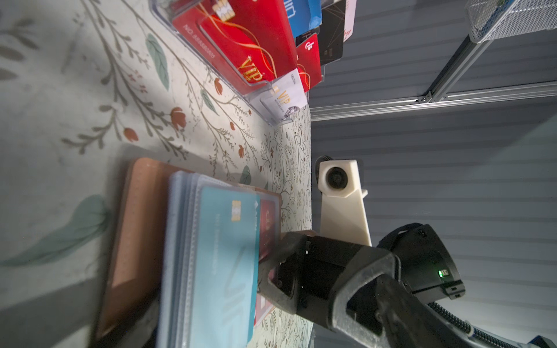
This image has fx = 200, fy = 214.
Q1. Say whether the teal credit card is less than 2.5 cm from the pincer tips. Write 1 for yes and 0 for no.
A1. 0

